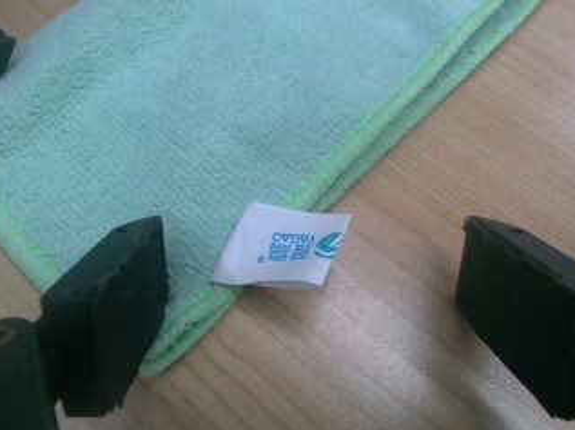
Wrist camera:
The depth of the small white care label is 0.084m.
Edge to edge, the small white care label spans 0.024m.
